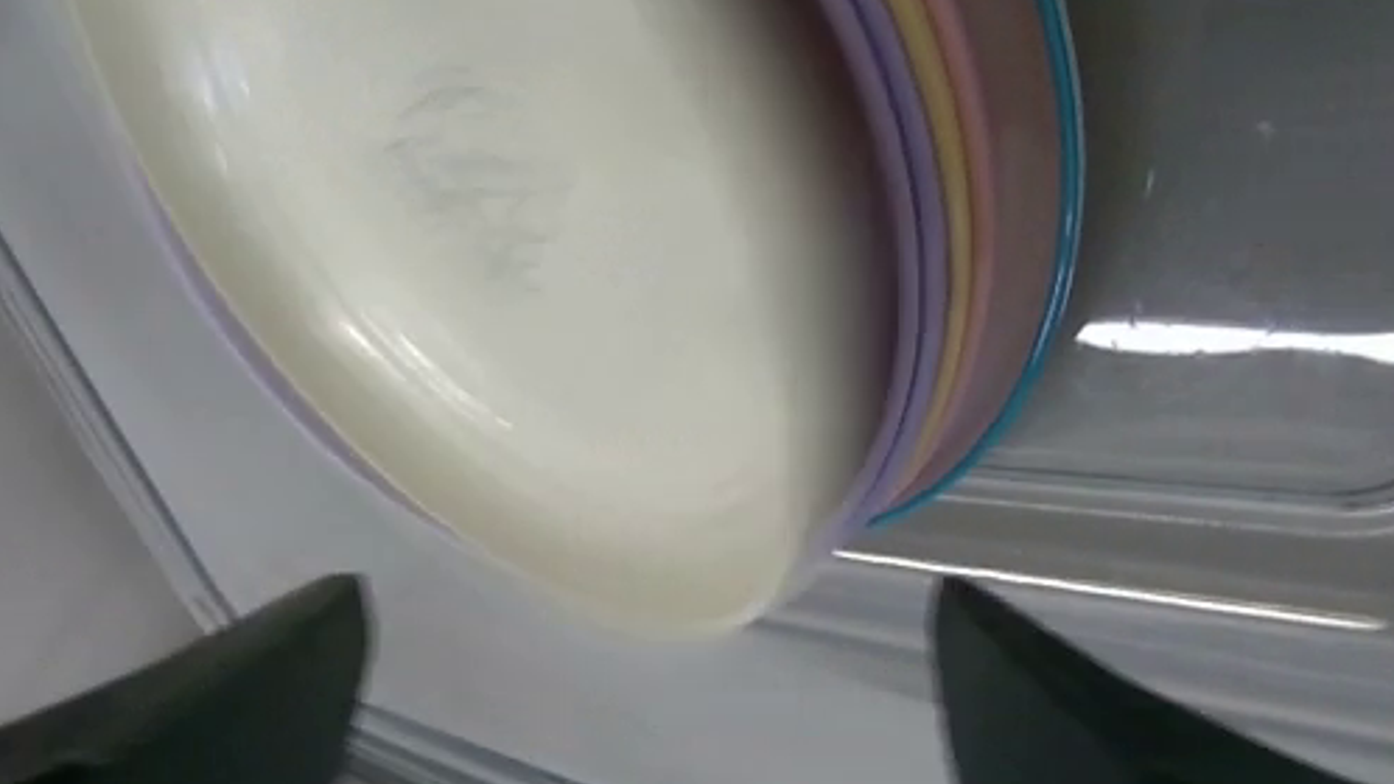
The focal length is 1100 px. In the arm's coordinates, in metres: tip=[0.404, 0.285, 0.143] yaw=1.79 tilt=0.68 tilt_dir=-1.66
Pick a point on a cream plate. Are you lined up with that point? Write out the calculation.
Cream plate: pixel (474, 82)
Where the gripper would land if lowered straight down: (869, 401)
Gap right in the image ≈ -0.085 m
Gap up in the image ≈ 0.036 m
Image right, in the arm's axes = (cos(yaw), sin(yaw)) = (cos(1.79), sin(1.79)) = (-0.217, 0.976)
Image up, in the arm's axes = (-sin(yaw), cos(yaw)) = (-0.976, -0.217)
Move = gap right × image right + gap up × image up = -0.085 × (-0.217, 0.976) + 0.036 × (-0.976, -0.217) = (-0.017, -0.091) m
Goal = tip + move = (0.404, 0.285) + (-0.017, -0.091) = (0.387, 0.194) m
Distance to move = √((-0.017)² + (-0.091)²) = 0.093 m
Lined up (within 0.02 m)? 0.093 ≥ 0.02, so no
